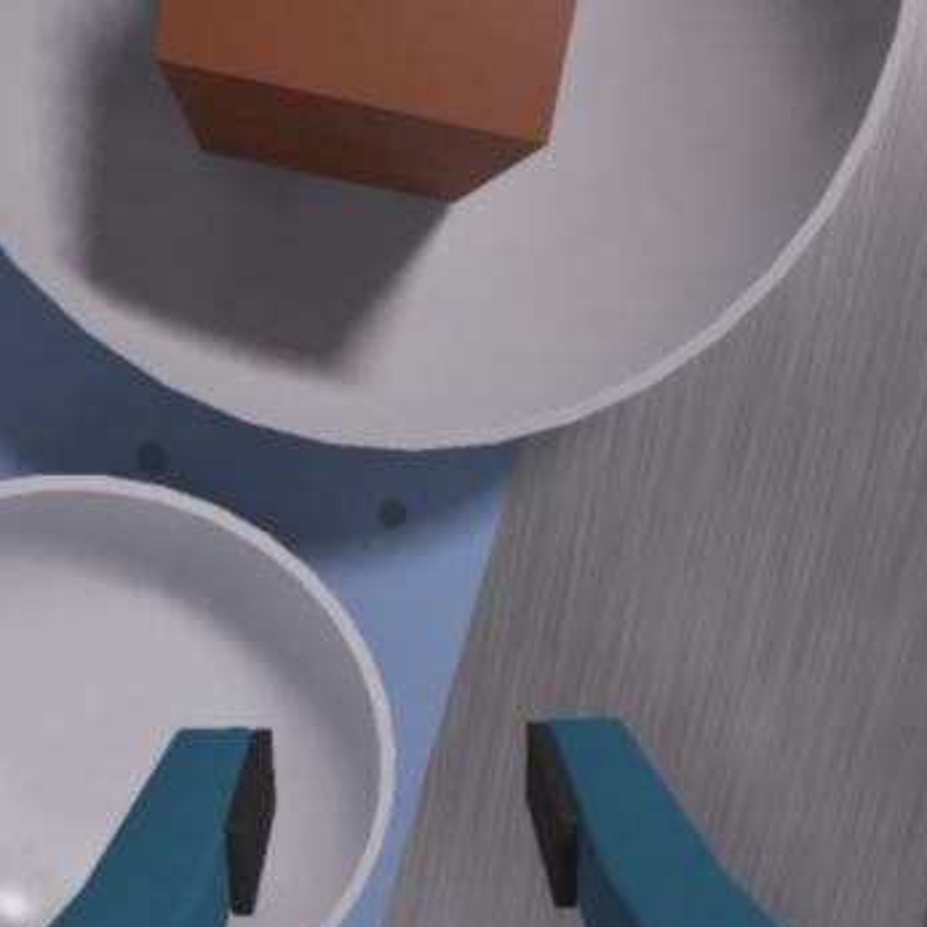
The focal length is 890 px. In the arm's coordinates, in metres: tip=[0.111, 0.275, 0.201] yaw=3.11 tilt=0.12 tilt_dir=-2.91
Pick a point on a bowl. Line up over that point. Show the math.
Bowl: pixel (44, 722)
Spot straight below the gripper: (340, 533)
Error right in the picture ≈ -0.073 m
Error up in the picture ≈ -0.041 m
Picture right, in the arm's axes = (cos(yaw), sin(yaw)) = (cos(3.11), sin(3.11)) = (-1.000, 0.032)
Picture up, in the arm's axes = (-sin(yaw), cos(yaw)) = (-0.032, -1.000)
Move = error right · picture right + error up · picture up = -0.073 · (-1.000, 0.032) + (-0.041) · (-0.032, -1.000) = (0.074, 0.039) m
Goal = tip + move = (0.111, 0.275) + (0.074, 0.039) = (0.185, 0.314) m
Distance to move = √(0.074² + 0.039²) = 0.084 m
Already lined up (within 0.02 m)? 0.084 ≥ 0.02, so no
